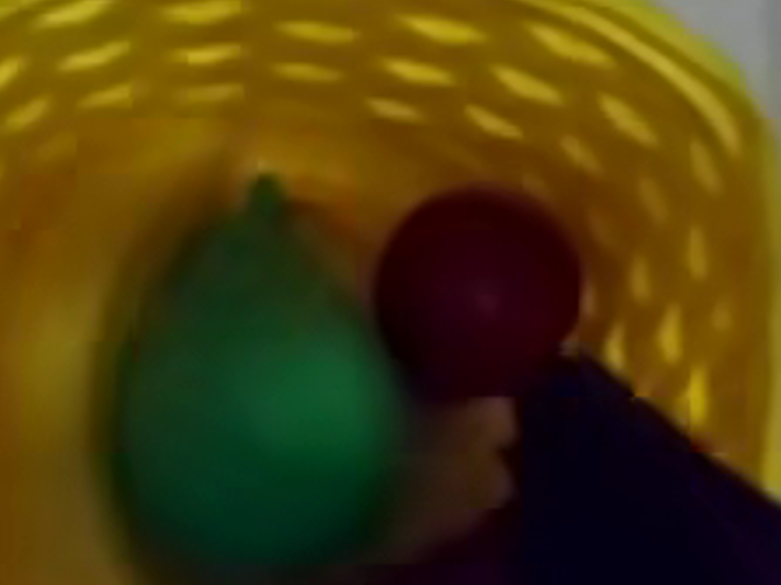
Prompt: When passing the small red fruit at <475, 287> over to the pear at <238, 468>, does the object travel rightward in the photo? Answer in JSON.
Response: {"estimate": "no"}

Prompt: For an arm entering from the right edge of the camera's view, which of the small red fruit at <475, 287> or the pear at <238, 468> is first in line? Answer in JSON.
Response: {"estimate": "the small red fruit"}

